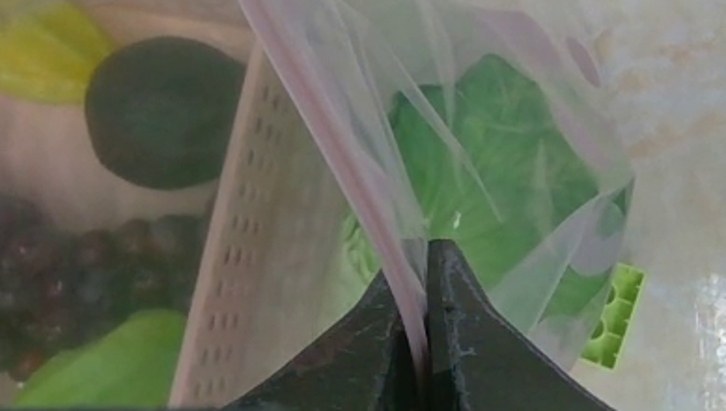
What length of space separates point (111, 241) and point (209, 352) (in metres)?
0.082

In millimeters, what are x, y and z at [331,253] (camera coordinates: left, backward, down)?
(15, -413, 23)

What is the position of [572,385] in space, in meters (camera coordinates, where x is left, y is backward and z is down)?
(-0.021, -0.081, 0.018)

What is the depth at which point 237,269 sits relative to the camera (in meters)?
0.362

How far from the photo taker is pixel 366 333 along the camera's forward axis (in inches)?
3.94

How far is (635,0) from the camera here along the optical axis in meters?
0.394

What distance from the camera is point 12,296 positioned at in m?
0.397

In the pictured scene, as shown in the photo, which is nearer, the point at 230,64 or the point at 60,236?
the point at 230,64

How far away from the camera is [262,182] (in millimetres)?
365

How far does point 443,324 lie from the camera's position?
0.337ft

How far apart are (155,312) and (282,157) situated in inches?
3.49

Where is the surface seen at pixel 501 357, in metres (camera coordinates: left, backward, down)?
(-0.016, -0.091, 0.017)

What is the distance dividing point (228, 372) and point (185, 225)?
0.230ft

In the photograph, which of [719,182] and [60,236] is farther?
[60,236]

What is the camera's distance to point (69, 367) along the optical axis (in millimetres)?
365

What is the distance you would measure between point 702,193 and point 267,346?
0.739ft

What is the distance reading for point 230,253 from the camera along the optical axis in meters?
0.348

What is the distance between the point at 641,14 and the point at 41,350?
12.87 inches

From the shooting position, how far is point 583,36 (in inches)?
15.65

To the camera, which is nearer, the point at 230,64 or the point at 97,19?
the point at 230,64

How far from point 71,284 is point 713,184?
0.306 metres
